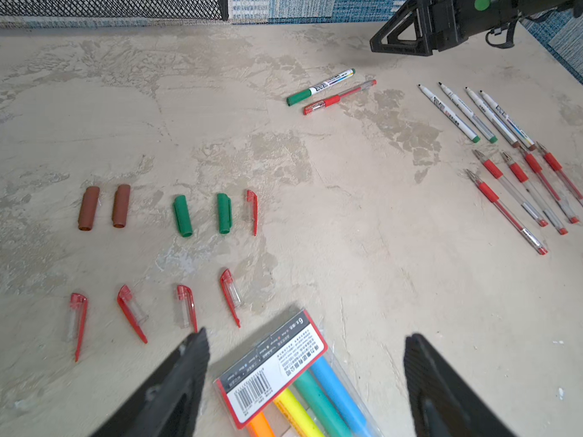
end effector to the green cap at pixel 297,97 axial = 0.367m
